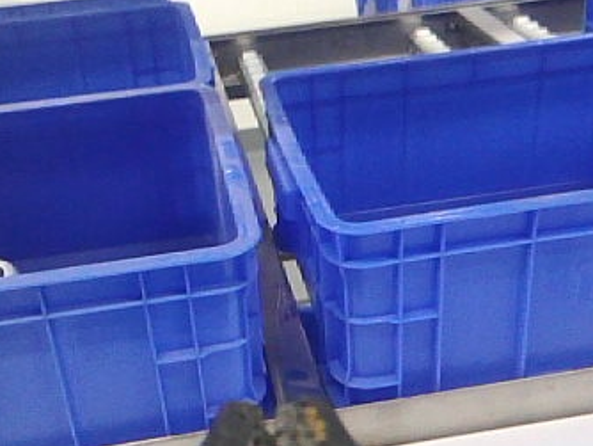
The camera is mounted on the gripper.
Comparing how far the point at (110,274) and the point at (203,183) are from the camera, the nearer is the point at (110,274).
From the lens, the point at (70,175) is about 0.813 meters away.
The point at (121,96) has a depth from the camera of 0.792 meters.
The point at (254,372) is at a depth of 0.618 meters.
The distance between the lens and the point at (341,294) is 0.592 meters.
